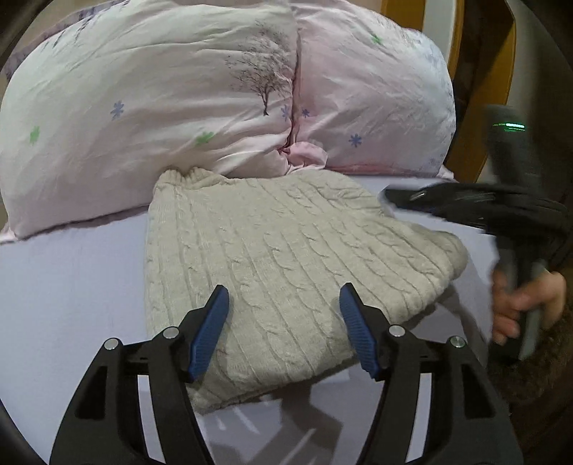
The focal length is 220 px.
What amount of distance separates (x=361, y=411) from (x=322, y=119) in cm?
36.0

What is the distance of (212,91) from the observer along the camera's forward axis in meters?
0.211

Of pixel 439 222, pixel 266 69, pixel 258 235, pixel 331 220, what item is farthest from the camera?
pixel 439 222

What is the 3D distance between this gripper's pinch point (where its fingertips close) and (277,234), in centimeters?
5.1

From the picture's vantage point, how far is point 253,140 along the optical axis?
26.7cm

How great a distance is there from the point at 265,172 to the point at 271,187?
0.061 metres

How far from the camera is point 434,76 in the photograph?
283 millimetres

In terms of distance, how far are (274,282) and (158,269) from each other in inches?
2.93

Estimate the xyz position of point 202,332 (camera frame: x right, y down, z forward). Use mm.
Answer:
(-32, 38, 77)

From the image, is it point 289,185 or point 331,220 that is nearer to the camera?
point 331,220

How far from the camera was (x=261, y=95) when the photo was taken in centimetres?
25.2

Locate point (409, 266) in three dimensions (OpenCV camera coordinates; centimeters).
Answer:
(9.4, 2.3, 14.6)

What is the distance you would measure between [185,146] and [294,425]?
0.925 ft

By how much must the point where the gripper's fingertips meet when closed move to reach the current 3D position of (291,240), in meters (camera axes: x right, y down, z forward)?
(0.006, -0.031, 0.032)

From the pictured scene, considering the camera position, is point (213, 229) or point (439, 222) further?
point (439, 222)

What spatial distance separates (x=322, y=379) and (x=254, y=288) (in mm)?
86

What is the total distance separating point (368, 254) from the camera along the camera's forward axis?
6.15 inches

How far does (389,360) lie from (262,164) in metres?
0.269

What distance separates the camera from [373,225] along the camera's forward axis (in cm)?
18.3

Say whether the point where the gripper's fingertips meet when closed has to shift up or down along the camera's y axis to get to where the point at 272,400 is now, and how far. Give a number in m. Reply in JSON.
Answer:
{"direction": "down", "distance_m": 0.076}

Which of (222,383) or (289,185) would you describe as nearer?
(222,383)

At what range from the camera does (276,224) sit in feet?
0.592

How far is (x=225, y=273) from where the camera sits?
0.128 meters

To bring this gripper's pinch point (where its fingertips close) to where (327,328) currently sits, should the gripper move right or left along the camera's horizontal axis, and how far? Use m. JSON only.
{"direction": "right", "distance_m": 0.023}

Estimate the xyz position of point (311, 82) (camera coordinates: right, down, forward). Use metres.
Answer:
(0.044, -0.239, 0.285)

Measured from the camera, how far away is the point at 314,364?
0.100m

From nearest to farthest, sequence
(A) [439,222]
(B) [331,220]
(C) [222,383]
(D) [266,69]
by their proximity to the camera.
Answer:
(C) [222,383] < (B) [331,220] < (D) [266,69] < (A) [439,222]
